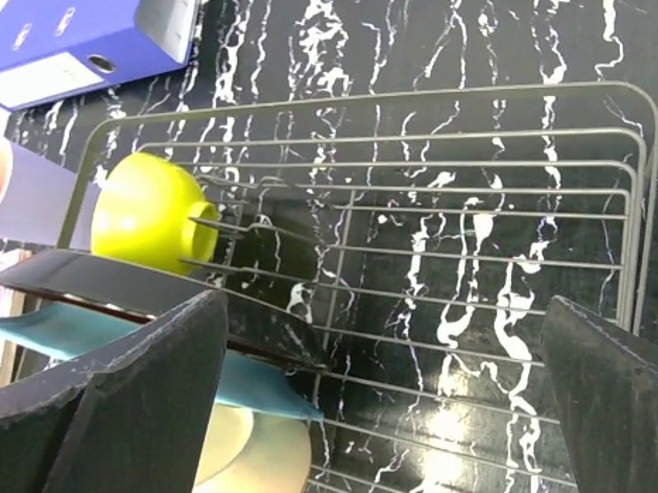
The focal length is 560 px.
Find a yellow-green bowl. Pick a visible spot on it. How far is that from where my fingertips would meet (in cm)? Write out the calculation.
Where the fingertips would meet: at (378, 310), depth: about 14.9 cm
Yellow-green bowl: at (147, 211), depth: about 38.7 cm
Forward = object depth - fingertip depth = 38.7 - 14.9 = 23.8 cm
Right of the fingertips: about -16.5 cm
Down from the fingertips: about -3.8 cm
Total distance = sqrt(forward^2 + right^2 + down^2) = sqrt(23.8^2 + (-16.5)^2 + (-3.8)^2) = 29.2 cm
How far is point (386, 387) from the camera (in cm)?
36.2
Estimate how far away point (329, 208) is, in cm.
44.6
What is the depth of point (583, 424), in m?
0.117
